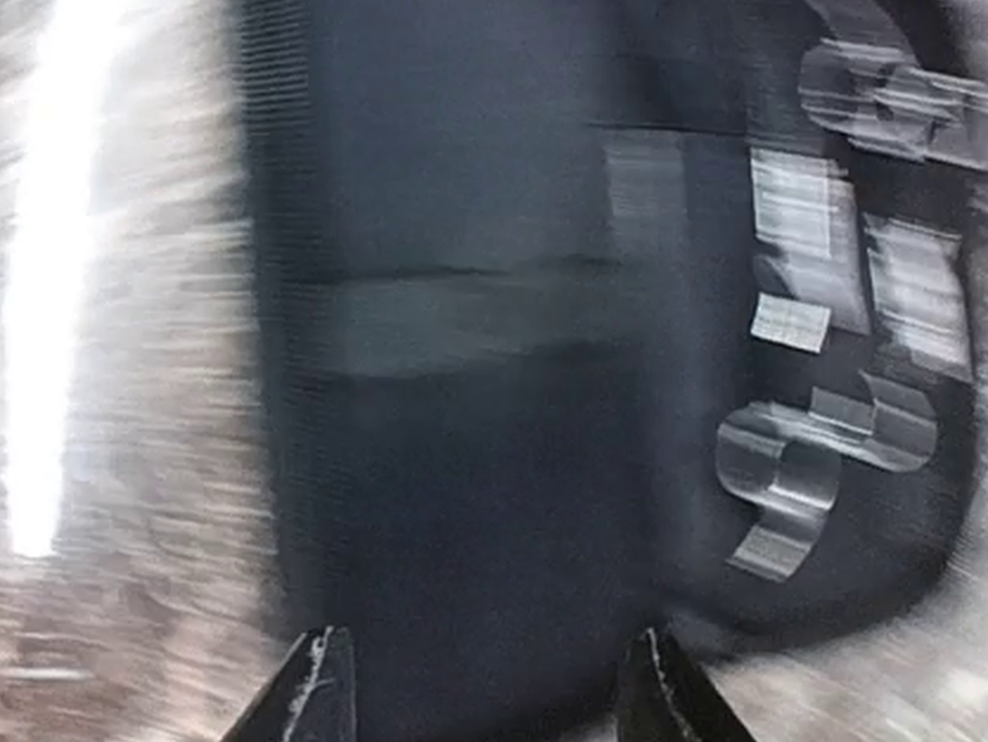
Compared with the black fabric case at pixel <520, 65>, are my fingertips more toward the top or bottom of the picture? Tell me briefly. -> The fingertips are closer to the bottom edge than the black fabric case at pixel <520, 65>.
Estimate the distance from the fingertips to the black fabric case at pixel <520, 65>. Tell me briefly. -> Something like 129 mm.
